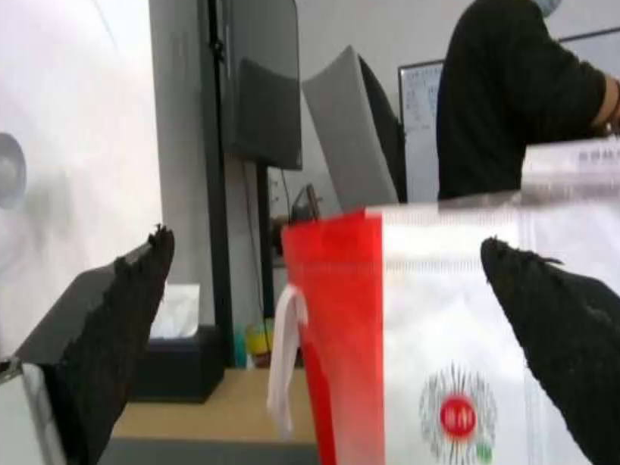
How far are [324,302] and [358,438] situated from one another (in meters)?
0.074

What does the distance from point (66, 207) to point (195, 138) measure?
356mm

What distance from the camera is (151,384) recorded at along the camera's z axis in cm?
73.9

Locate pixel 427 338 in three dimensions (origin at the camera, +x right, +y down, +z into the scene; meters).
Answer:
(0.072, 0.049, 0.226)

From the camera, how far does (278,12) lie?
51.44 inches

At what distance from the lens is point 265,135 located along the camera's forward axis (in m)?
1.075

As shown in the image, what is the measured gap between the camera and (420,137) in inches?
107.69

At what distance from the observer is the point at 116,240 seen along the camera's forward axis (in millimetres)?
897

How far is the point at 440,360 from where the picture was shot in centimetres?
22.4

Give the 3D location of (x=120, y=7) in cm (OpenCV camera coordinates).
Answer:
(-44.9, -39.9, 85.5)

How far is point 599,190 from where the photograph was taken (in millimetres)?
359

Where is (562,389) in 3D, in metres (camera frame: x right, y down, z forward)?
(0.064, 0.030, 0.093)

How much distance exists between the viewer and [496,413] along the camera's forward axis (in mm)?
218

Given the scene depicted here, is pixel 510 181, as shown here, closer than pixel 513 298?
No

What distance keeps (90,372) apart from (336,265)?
7.62 inches

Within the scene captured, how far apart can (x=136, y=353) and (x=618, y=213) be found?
0.796 feet

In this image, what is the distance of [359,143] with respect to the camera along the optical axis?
1.783 meters

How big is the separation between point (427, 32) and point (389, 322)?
3.062 m

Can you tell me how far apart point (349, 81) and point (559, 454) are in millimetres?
1552

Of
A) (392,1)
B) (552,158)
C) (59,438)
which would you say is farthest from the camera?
(392,1)

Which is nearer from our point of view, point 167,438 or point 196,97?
point 167,438

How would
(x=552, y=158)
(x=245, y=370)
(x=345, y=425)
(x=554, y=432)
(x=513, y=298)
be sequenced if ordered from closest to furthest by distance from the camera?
(x=513, y=298)
(x=554, y=432)
(x=345, y=425)
(x=552, y=158)
(x=245, y=370)

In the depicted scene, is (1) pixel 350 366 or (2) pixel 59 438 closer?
(2) pixel 59 438
